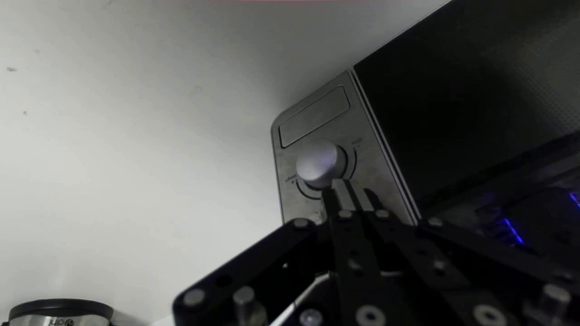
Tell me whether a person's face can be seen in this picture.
No, none visible.
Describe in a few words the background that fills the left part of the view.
A plain, pale wall-like surface
Between point (x=171, y=268) and point (x=225, y=64), what's closest to the camera?
It's point (x=225, y=64).
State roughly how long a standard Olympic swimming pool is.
An Olympic swimming pool is 50 metres long.
closer to camera: the flat rectangular button at (x=314, y=117) or the round silver knob at (x=319, y=163)?
I'd say the round silver knob.
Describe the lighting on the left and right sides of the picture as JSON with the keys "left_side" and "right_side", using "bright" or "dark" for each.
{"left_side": "bright", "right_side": "dark"}
Find the distance between point (x=359, y=121) and the camera. Round it.
20 centimetres, roughly.
